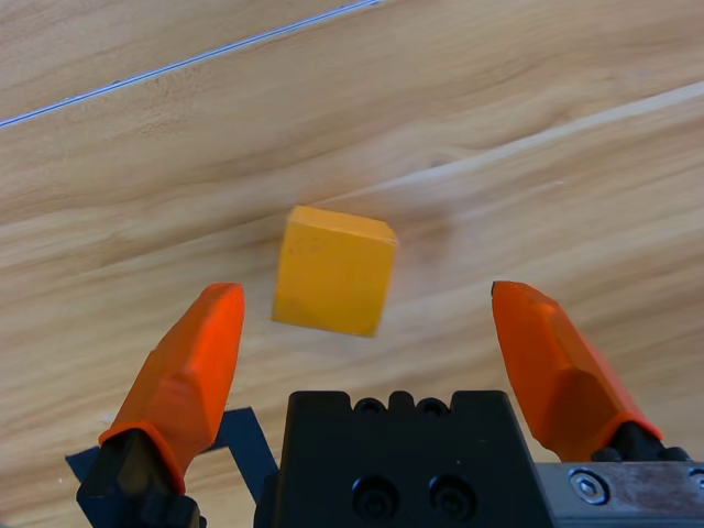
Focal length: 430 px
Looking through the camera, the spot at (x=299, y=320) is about 6 inches away.
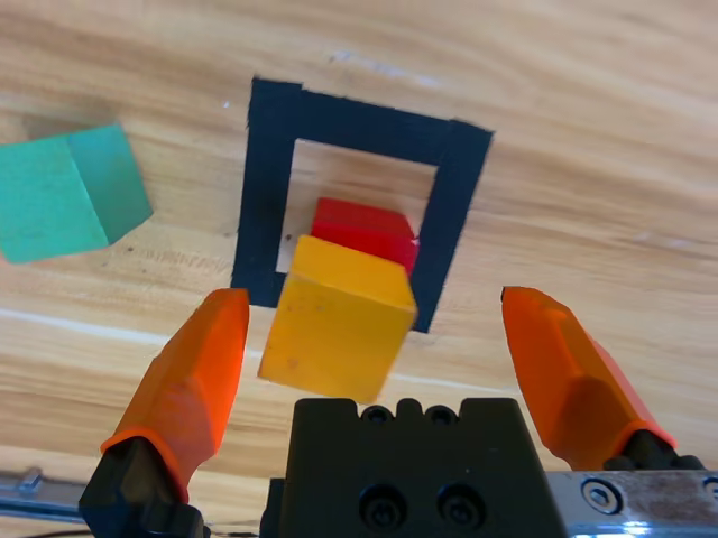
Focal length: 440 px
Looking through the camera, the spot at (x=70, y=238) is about 6 inches away.
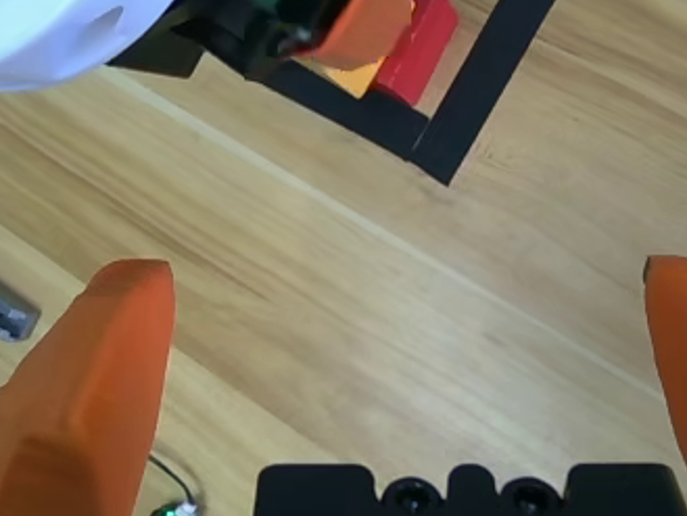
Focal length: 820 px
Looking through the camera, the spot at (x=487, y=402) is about 13 inches away.
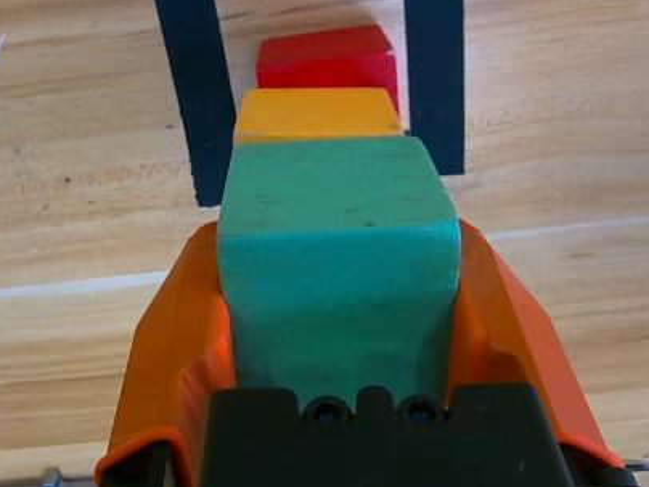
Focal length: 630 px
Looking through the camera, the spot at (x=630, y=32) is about 8 inches away.
